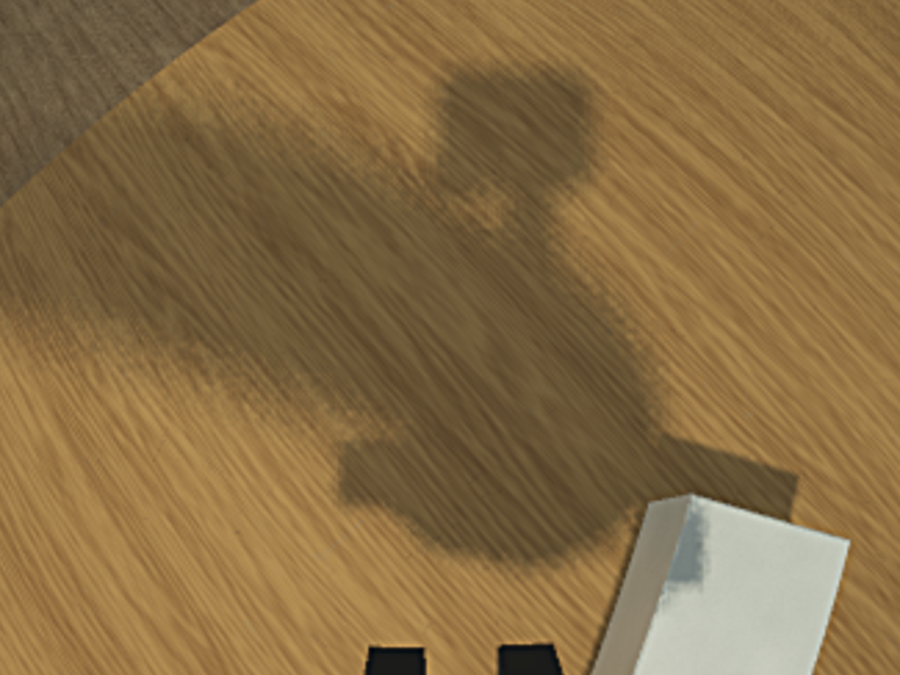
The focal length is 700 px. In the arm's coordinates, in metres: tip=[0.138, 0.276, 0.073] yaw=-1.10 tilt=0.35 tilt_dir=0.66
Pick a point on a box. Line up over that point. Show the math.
Box: at (715, 645)
Going straight down, the gripper lands at: (471, 616)
Gap right in the picture ~ 0.076 m
Gap up in the picture ~ -0.007 m
Picture right, in the arm's axes = (cos(yaw), sin(yaw)) = (cos(-1.10), sin(-1.10)) = (0.454, -0.891)
Picture up, in the arm's axes = (-sin(yaw), cos(yaw)) = (0.891, 0.454)
Move = gap right * picture right + gap up * picture up = 0.076 * (0.454, -0.891) + (-0.007) * (0.891, 0.454) = (0.028, -0.071) m
Goal = tip + move = (0.138, 0.276) + (0.028, -0.071) = (0.166, 0.205) m
Distance to move = sqrt(0.028**2 + (-0.071)**2) = 0.076 m
Lined up to begin with (within 0.02 m)? 0.076 >= 0.02, so no
